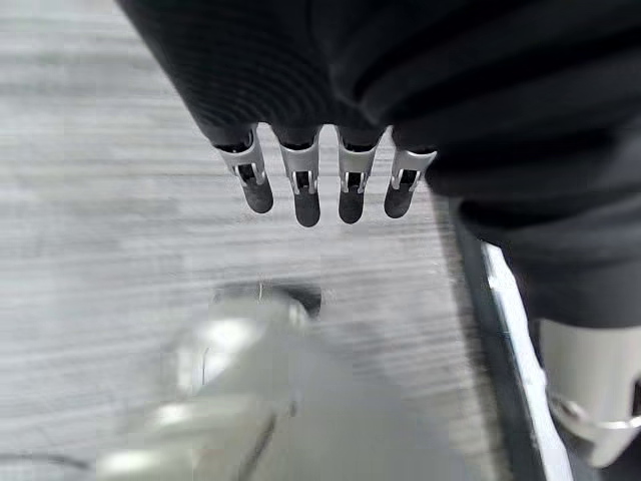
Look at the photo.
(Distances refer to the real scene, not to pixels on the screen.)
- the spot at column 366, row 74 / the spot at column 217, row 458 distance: 163 millimeters
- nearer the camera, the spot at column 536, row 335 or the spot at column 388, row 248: the spot at column 536, row 335
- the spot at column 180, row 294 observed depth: 516 millimeters
